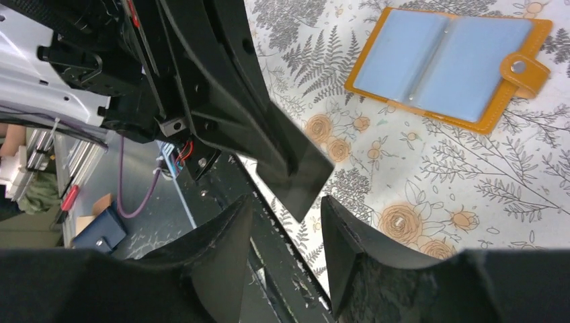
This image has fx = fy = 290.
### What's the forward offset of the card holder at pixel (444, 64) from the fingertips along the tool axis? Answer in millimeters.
167 millimeters

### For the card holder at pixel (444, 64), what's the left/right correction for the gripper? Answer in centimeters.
15.0 centimeters right

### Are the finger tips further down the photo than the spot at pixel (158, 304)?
no

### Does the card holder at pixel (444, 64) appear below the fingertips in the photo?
no

